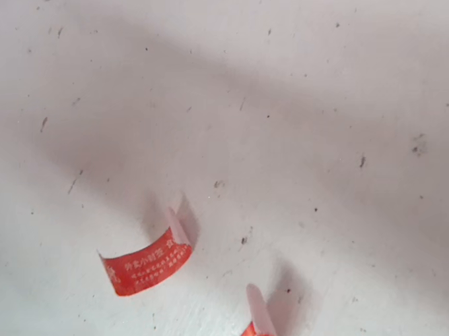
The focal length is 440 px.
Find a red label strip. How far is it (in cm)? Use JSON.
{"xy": [136, 271], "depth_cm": 23.0}
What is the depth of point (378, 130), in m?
0.192
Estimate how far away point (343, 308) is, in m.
0.186
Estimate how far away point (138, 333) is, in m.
0.240
